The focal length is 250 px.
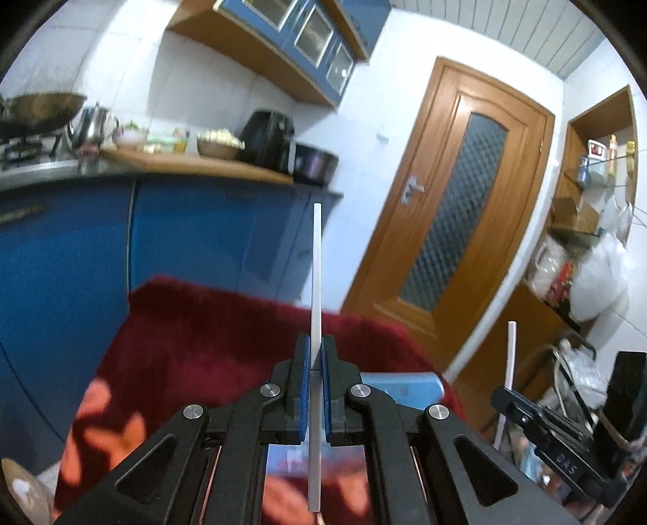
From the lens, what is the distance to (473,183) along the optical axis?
1.169 meters

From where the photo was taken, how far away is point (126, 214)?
391 millimetres

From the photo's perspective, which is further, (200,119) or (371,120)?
(371,120)

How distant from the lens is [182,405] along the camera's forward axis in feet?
0.737

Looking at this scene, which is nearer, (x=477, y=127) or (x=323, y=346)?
(x=323, y=346)

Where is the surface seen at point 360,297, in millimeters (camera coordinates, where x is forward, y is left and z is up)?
(1601, -275, -139)

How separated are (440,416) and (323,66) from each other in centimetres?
143.3

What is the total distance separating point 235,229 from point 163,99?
658mm

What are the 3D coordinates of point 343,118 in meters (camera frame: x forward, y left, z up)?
(1.339, -0.158, 0.995)

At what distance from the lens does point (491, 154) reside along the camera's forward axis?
3.515 ft

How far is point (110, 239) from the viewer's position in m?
0.375

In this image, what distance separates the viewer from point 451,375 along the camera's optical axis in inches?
55.52

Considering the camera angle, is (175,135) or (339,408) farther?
(175,135)

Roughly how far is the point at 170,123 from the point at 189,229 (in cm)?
60.5

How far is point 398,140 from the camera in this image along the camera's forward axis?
1.265 meters

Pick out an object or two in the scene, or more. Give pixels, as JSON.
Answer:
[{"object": "white chopstick", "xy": [316, 275]}]

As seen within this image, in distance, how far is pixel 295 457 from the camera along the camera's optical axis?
17.4 centimetres

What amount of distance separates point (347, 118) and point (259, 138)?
69.5 cm
